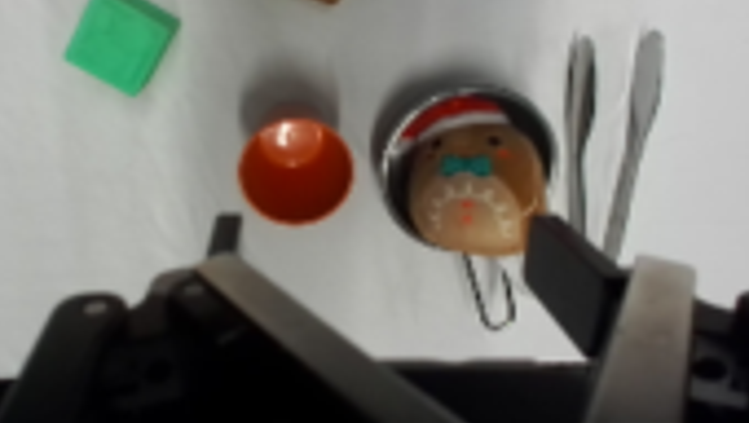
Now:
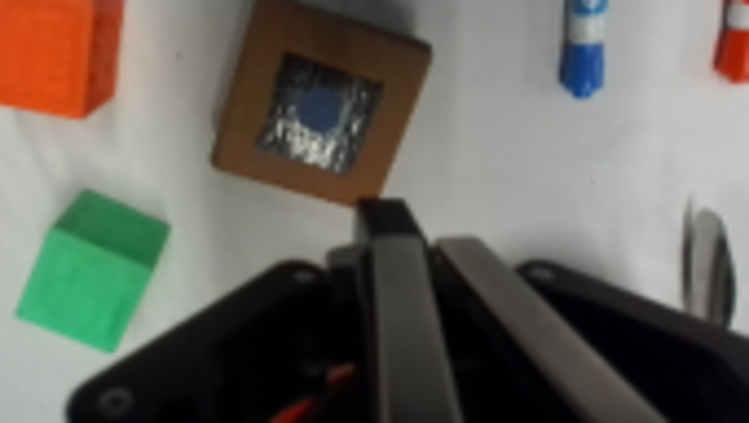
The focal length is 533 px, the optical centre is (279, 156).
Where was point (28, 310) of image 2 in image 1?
[73, 55]
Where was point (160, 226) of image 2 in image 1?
[174, 17]
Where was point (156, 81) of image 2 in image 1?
out of view
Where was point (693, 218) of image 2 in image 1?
[576, 44]
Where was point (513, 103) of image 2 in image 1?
out of view
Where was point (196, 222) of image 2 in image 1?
[201, 19]
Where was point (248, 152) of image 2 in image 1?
out of view
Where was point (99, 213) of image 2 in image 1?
out of view
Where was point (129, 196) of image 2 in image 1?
out of view
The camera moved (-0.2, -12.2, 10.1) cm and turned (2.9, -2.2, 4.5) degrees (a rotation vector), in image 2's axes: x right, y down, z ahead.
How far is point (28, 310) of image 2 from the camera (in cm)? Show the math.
In image 1: (73, 55)
Lens distortion: small
Corrected for the turn = (73, 55) rotated by (-2.9, 2.2, -4.5) degrees = (92, 99)
Disparity in y = 99 - 310 = -211 px
Pixels from centre = 99 - 156 = -57 px
Depth = (focal length * move down - pixels from centre * move ahead) / disparity = (533 * (-12.2) - (-57) * 10.1) / (-211) = (-6502.6 - (-575.7)) / (-211) = -5926.9 / (-211) = 28.1 cm
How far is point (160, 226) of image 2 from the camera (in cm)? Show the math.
In image 1: (174, 17)
Lens distortion: small
Corrected for the turn = (174, 17) rotated by (-2.9, 2.2, -4.5) degrees = (187, 54)
Disparity in y = 54 - 226 = -172 px
Pixels from centre = 54 - 156 = -102 px
Depth = (focal length * move down - pixels from centre * move ahead) / disparity = (533 * (-12.2) - (-102) * 10.1) / (-172) = (-6502.6 - (-1030.2)) / (-172) = -5472.4 / (-172) = 31.8 cm
